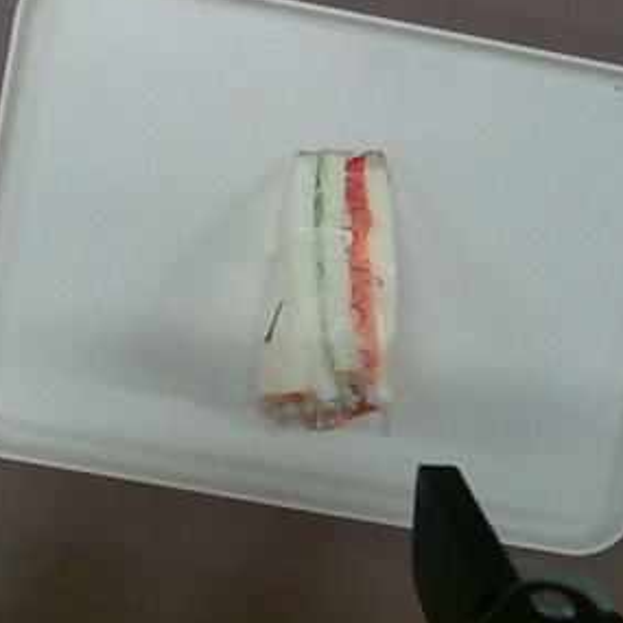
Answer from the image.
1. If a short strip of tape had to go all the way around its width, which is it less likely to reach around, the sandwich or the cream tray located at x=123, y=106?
The cream tray
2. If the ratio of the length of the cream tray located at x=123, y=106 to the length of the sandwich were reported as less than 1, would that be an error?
Yes
